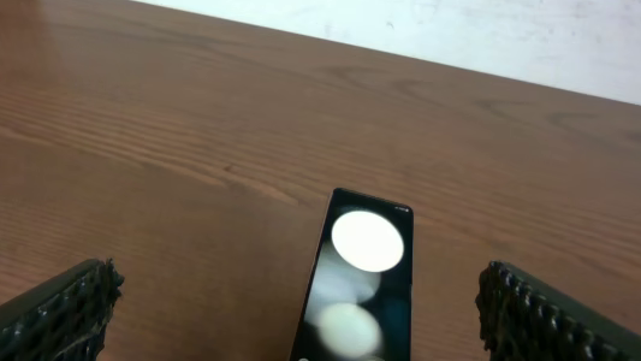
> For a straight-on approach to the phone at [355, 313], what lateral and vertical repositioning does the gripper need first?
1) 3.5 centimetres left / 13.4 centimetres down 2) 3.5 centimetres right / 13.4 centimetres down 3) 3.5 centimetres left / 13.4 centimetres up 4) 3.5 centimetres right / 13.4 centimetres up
2) 3.5 centimetres right / 13.4 centimetres down
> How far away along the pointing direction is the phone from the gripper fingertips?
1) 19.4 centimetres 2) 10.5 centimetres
2) 10.5 centimetres
